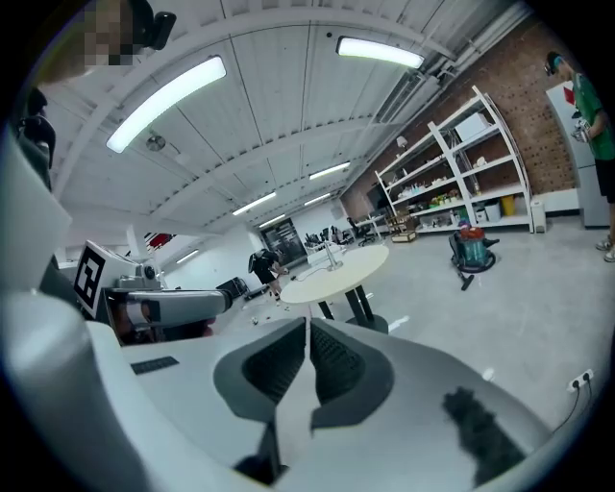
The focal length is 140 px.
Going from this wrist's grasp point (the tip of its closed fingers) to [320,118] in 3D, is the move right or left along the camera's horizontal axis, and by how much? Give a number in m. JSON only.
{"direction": "right", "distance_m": 0.172}

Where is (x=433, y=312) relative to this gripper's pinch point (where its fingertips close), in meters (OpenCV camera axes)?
(1.149, 0.558, 0.928)

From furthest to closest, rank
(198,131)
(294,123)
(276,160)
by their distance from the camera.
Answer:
(276,160), (294,123), (198,131)

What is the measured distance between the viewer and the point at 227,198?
129.68 inches

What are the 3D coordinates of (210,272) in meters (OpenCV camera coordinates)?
(-3.733, 0.944, 4.720)

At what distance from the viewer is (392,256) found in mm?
2906

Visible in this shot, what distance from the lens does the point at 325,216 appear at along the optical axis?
6178 mm

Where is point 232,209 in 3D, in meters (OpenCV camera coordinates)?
(-2.405, -1.164, 4.004)

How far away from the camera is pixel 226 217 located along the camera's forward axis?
4.110 meters

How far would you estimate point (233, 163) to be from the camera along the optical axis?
83.45 inches

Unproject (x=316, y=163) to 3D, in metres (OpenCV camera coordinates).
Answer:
(0.158, -2.362, 3.754)

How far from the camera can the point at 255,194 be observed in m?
3.952

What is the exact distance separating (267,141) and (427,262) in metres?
3.302

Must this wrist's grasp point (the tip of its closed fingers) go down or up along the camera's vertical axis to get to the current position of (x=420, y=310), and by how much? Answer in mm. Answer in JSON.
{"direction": "down", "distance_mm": 577}

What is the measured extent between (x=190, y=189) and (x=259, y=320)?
2.871 metres

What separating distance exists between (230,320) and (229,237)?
9.612ft

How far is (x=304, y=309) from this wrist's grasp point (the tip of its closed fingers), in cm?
257.9

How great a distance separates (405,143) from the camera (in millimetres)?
2320

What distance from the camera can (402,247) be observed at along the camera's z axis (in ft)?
10.097

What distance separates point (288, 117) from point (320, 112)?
22.14 inches

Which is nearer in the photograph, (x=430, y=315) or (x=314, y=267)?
(x=430, y=315)

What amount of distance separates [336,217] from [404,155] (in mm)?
3963

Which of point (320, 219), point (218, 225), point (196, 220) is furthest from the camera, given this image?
point (320, 219)

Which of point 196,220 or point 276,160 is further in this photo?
point 196,220

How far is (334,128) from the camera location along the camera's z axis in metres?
2.260

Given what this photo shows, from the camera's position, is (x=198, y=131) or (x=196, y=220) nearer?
(x=198, y=131)

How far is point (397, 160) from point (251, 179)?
338.2cm
